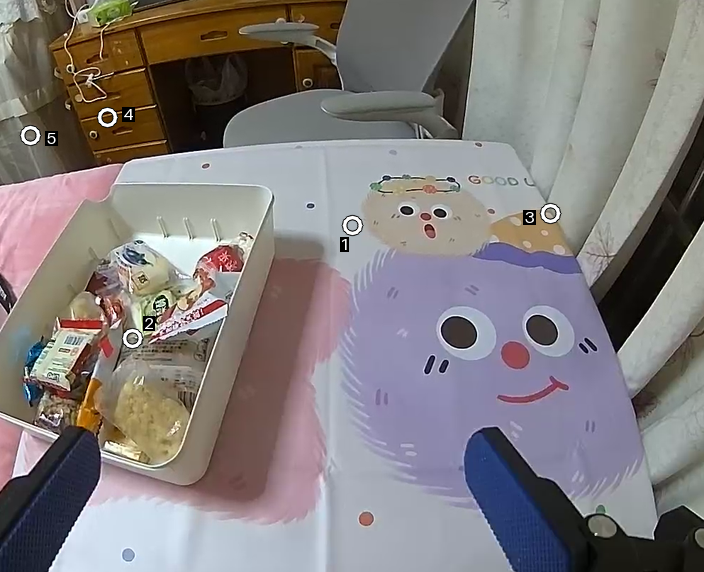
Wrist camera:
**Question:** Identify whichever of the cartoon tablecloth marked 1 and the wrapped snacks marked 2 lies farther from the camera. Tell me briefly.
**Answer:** The cartoon tablecloth.

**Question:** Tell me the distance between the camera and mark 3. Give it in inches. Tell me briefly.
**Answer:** 23.1 in, roughly.

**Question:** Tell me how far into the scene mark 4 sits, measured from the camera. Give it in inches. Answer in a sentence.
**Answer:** The depth is 52.2 in.

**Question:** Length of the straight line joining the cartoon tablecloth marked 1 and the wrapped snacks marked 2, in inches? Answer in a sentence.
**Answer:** I get 11.8 in.

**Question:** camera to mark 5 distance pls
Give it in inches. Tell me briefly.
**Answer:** Looks like 47.3 in.

